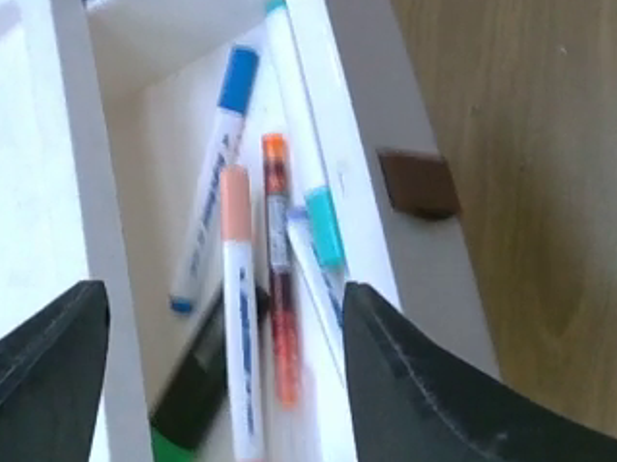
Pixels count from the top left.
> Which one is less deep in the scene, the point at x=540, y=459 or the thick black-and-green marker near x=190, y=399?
the point at x=540, y=459
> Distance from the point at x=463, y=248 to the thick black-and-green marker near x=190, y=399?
12.7cm
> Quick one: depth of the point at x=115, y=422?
24.4cm
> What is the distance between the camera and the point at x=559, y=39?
43.6cm
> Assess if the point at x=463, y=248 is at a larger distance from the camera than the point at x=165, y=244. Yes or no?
no
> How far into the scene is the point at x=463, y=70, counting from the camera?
46.5cm
